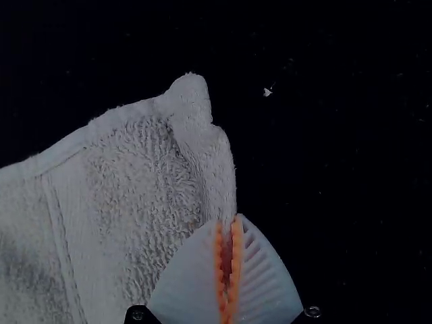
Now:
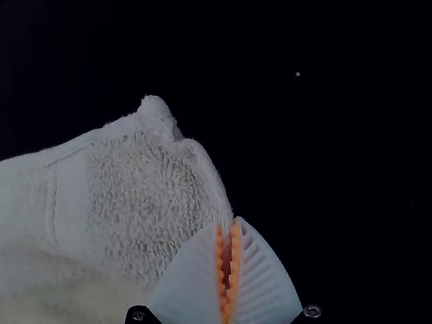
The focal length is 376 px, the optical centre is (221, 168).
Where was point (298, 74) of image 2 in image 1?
[268, 90]
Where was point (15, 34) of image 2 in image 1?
out of view
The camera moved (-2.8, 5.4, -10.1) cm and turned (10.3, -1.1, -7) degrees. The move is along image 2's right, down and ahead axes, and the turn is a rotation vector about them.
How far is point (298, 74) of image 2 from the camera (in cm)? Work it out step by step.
Match in image 1: (268, 90)
Lens distortion: too large to triangulate
Estimated depth: about 21.1 cm
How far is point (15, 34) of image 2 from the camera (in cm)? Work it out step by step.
Match in image 1: out of view, so can't triangulate
Estimated depth: about 35.9 cm
